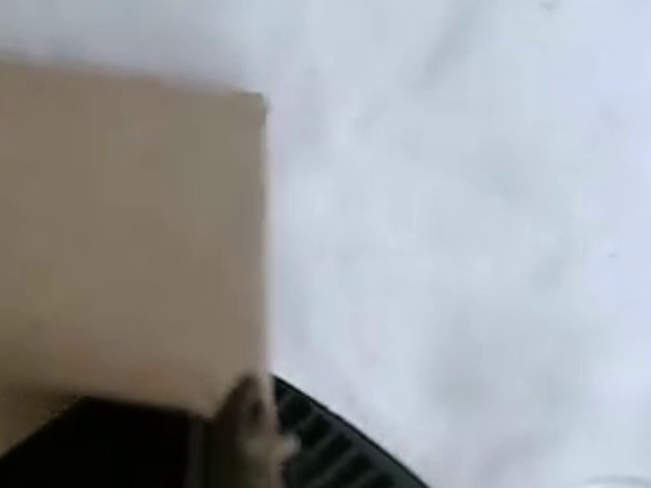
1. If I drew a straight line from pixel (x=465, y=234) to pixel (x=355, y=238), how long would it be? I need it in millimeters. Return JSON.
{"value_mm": 14}
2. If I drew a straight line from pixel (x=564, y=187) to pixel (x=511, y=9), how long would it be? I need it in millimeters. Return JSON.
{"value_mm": 23}
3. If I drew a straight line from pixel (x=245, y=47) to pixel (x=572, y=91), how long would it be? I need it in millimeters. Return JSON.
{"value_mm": 39}
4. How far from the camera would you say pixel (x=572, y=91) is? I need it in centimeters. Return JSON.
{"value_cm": 11.9}
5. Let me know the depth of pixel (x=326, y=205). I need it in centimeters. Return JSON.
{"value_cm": 12.6}
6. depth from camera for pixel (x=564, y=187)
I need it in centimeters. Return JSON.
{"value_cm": 12.4}
